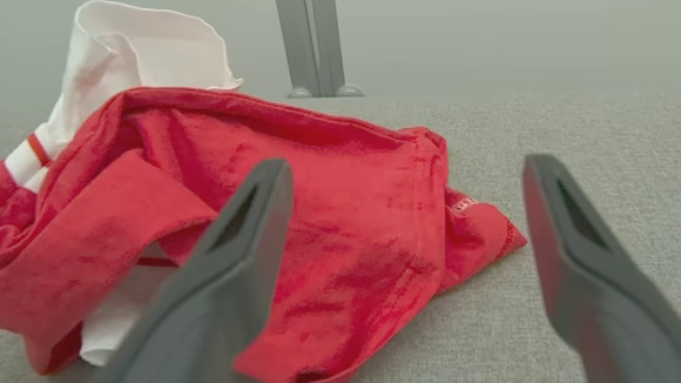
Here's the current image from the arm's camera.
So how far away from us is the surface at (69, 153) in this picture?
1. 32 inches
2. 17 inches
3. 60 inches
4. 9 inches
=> 4
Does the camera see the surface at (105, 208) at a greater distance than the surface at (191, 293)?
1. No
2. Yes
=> 2
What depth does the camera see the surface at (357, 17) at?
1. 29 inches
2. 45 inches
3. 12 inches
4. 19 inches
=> 1
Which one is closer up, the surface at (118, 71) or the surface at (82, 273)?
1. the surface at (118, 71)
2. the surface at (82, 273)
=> 2
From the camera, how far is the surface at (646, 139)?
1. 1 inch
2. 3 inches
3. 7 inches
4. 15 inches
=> 4
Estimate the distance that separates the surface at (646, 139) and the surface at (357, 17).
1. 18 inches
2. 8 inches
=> 1
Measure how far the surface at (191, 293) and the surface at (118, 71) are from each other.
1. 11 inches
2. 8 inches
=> 2
